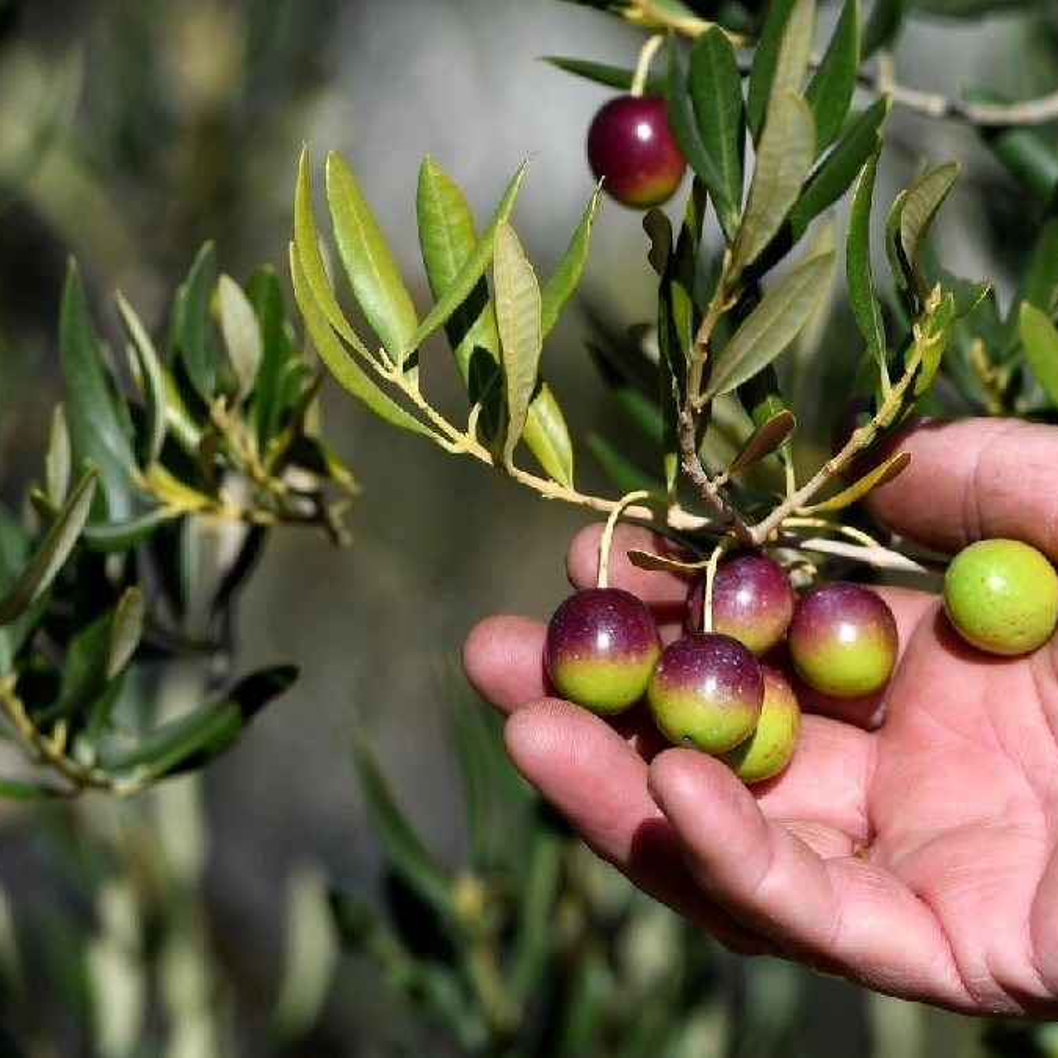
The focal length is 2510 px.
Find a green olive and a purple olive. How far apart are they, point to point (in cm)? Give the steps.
Green olive: pixel (1002, 597), depth ≈ 45.5 cm
Purple olive: pixel (602, 648), depth ≈ 42.7 cm
Gap across the image ≈ 7.3 cm
Depth gap = 45.5 - 42.7 = 2.8 cm
Total distance = sqrt(gap across the image^2 + depth gap^2) = sqrt(7.3^2 + 2.8^2) = 7.8 cm
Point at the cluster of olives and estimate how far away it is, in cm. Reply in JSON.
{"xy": [724, 659], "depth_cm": 42.0}
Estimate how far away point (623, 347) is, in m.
0.463
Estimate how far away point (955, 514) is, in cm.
47.2
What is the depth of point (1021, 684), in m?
0.482
